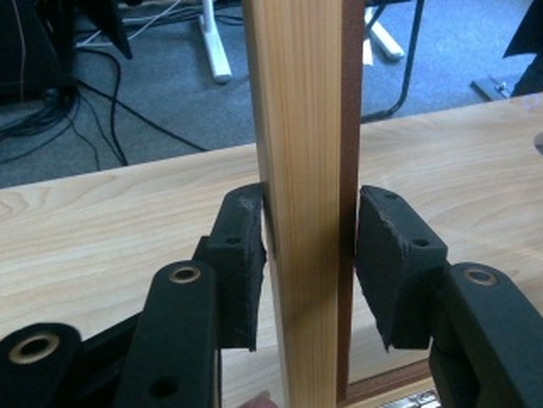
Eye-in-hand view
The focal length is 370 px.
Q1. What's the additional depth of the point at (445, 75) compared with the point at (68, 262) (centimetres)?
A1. 121.7

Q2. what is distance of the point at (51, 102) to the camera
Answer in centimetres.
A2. 126.6

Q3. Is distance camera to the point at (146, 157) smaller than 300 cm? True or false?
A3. true

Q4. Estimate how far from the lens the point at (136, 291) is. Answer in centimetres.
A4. 26.6

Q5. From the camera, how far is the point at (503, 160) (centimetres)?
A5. 35.7

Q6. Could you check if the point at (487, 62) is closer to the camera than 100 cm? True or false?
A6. false

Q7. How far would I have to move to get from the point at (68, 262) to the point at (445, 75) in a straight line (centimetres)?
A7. 160.0

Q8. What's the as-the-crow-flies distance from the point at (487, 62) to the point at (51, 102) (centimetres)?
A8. 173.0

